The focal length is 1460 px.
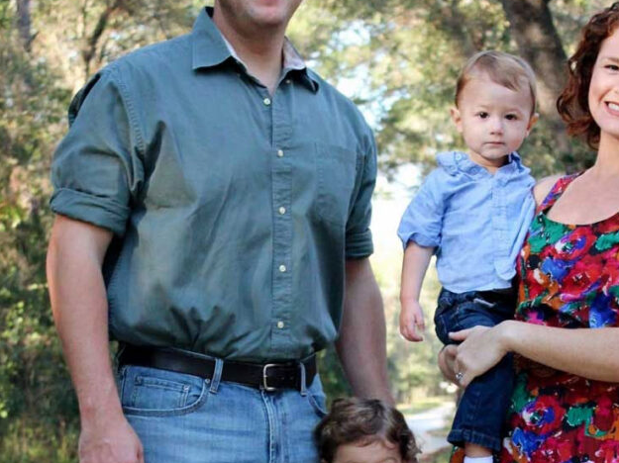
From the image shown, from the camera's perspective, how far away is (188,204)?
11.2 ft

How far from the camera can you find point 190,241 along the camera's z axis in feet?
11.2

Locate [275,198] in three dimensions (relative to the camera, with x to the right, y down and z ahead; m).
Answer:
(-0.08, -0.08, 3.52)

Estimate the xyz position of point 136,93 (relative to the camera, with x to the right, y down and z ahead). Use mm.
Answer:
(-412, -328, 3466)

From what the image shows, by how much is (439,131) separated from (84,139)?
2807 cm

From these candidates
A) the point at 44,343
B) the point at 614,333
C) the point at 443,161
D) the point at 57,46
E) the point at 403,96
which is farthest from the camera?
the point at 403,96

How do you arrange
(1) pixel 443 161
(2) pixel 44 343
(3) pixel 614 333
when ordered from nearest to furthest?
(3) pixel 614 333
(1) pixel 443 161
(2) pixel 44 343

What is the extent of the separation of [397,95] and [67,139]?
1107 inches

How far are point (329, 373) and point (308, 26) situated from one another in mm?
10026

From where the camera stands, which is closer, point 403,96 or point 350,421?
point 350,421

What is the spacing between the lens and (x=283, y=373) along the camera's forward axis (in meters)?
3.56

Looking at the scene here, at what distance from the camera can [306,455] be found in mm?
3571

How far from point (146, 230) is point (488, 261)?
0.83m

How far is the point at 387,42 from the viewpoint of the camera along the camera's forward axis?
28.9 m

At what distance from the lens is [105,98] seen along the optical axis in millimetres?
3457

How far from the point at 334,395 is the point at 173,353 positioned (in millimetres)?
21186

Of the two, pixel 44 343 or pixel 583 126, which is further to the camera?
pixel 44 343

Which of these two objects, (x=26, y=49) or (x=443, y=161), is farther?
(x=26, y=49)

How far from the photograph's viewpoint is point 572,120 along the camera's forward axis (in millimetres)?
3558

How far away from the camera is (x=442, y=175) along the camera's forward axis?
378 centimetres

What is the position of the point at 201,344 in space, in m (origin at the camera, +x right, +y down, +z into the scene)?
(-0.26, 0.27, 3.43)

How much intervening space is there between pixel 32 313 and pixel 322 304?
37.7ft

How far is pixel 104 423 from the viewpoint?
3269mm
